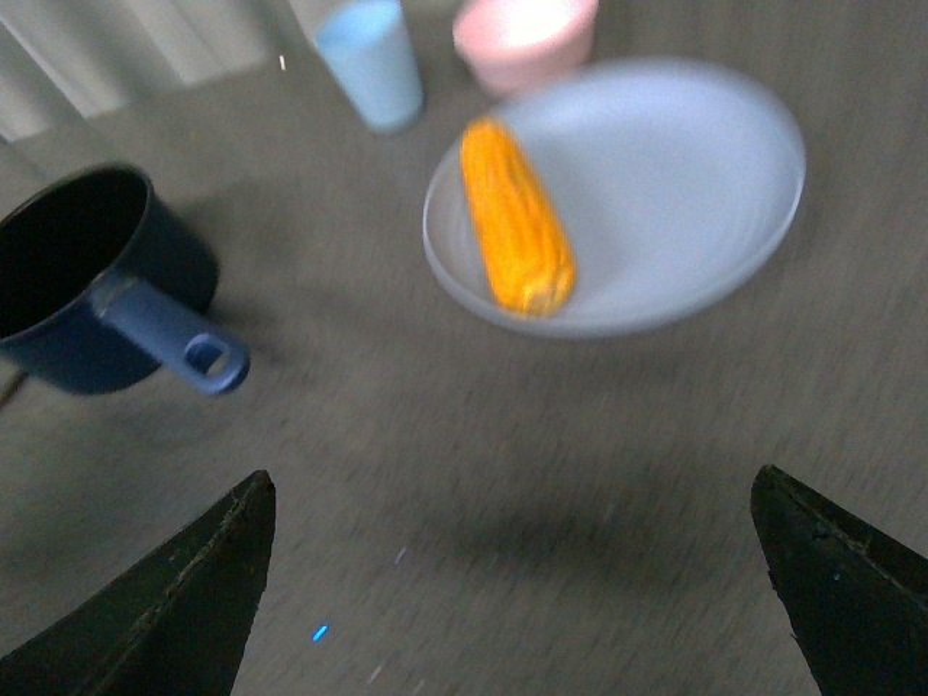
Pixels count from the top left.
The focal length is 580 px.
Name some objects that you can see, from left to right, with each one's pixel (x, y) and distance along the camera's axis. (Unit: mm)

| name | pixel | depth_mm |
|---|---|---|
| dark blue pot | [102, 286] | 343 |
| light blue cup | [364, 44] | 426 |
| pink cup | [576, 31] | 426 |
| white oval plate | [672, 183] | 351 |

